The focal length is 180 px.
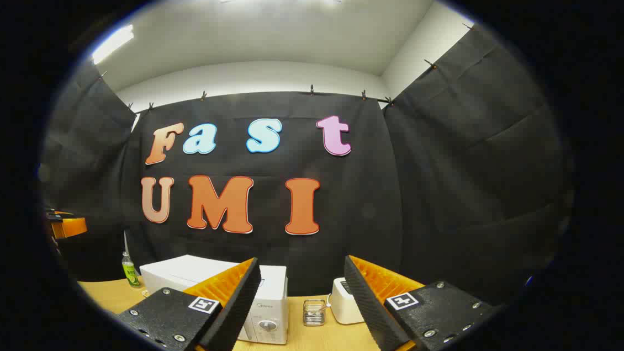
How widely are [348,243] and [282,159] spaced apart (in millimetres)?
563

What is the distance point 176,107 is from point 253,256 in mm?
1179

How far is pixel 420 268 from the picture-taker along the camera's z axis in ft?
2.031

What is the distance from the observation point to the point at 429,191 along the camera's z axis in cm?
73.2

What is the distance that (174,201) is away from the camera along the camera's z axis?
0.688m

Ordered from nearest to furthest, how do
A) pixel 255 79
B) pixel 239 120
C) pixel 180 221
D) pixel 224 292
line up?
pixel 224 292 → pixel 180 221 → pixel 239 120 → pixel 255 79

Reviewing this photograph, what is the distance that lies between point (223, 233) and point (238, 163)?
15.39 inches

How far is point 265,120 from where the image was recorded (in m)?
0.901

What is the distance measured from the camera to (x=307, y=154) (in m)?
0.871

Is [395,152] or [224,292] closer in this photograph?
[224,292]

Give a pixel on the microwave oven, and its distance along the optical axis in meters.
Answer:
[270, 303], 0.270 meters

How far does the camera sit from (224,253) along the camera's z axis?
0.662 metres

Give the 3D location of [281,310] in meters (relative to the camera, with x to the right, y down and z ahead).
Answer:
(-0.060, 0.334, 0.269)

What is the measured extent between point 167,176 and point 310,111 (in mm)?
925

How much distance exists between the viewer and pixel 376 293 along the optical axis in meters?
0.084

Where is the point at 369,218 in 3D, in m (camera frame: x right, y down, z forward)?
(0.289, 0.240, 0.815)

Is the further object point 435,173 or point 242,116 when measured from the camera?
point 242,116

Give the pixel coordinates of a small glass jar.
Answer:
(314,312)

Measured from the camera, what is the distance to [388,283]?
0.090 meters
